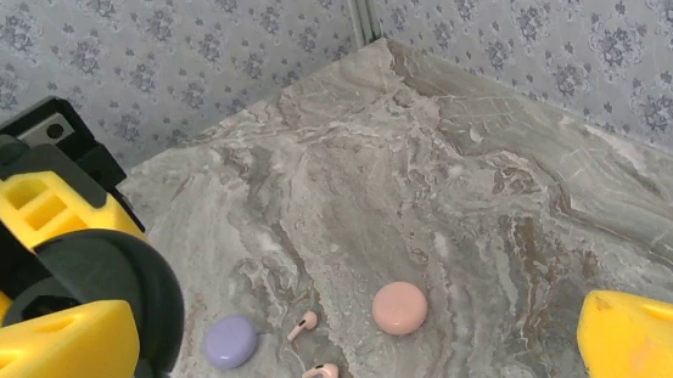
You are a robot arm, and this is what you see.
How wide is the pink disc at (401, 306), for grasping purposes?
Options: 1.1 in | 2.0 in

2.0 in

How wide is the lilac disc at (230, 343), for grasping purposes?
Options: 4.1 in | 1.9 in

1.9 in

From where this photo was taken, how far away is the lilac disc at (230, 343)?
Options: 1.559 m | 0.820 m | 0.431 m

0.431 m

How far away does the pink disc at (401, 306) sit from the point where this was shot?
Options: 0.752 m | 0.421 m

0.421 m

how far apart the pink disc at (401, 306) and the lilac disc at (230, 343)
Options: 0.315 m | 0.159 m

0.159 m

